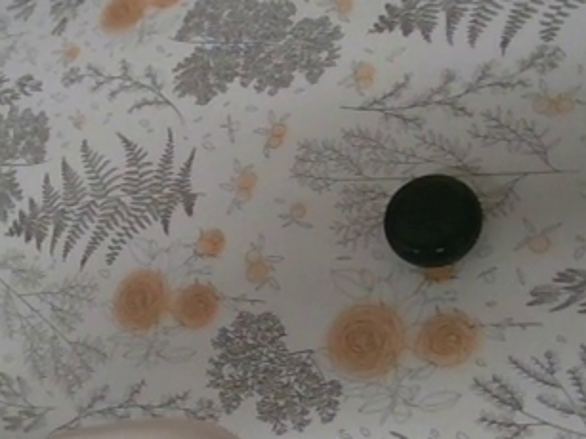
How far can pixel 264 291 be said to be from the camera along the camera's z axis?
0.428 metres

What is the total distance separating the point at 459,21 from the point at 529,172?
0.350 feet

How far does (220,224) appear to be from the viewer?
457 mm

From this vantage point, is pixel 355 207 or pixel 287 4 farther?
pixel 287 4

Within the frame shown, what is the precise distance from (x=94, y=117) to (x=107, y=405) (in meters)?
0.214

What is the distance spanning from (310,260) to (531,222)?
0.117m

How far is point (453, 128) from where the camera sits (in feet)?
1.389

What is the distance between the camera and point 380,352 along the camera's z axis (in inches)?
15.28

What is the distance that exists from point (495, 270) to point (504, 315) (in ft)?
0.079

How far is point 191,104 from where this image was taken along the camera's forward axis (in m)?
0.504

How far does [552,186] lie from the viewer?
1.279 ft

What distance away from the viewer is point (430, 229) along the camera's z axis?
38.4cm

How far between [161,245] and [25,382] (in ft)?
0.420

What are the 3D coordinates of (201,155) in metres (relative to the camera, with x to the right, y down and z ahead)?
(-0.060, -0.041, 0.483)

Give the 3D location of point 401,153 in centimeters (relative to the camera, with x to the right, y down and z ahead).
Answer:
(5.9, -3.6, 42.9)

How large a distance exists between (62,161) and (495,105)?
29.9 centimetres

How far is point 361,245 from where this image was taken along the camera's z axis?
0.416 meters

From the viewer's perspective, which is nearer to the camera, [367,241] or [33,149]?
[367,241]

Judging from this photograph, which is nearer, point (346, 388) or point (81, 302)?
point (346, 388)

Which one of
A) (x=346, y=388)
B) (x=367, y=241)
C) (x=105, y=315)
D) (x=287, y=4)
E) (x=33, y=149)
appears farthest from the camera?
(x=33, y=149)

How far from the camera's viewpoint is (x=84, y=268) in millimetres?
486

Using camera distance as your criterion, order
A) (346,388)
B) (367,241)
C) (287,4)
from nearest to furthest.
(346,388) < (367,241) < (287,4)

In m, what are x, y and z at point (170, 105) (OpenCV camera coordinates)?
(-0.084, -0.077, 0.511)
